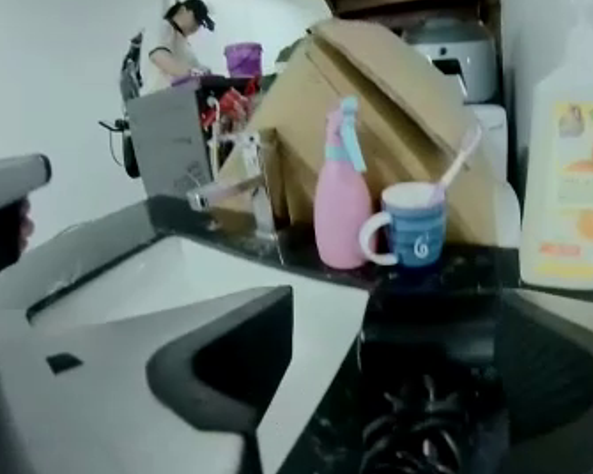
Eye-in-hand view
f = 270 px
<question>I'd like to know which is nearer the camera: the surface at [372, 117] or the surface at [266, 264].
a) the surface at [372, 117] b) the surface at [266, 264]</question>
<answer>a</answer>
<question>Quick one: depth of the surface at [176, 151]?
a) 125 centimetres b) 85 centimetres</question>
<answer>b</answer>
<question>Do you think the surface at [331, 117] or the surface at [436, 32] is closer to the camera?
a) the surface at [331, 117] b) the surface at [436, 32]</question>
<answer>a</answer>
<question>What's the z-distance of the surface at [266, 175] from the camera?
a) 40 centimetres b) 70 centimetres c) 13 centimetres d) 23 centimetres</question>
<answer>a</answer>
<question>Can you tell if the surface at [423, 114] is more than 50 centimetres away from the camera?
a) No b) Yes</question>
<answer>a</answer>
